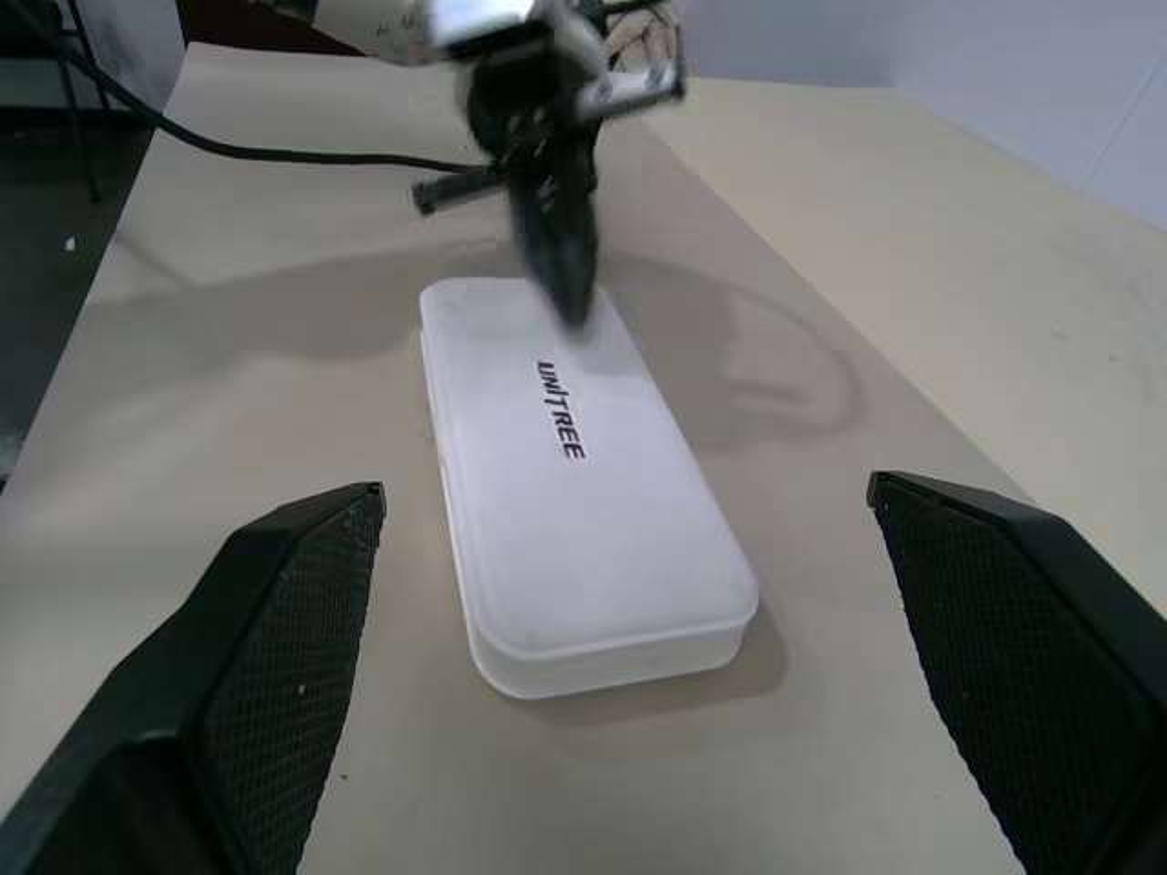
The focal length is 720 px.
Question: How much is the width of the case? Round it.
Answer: 0.08m.

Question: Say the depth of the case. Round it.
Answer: 0.23m.

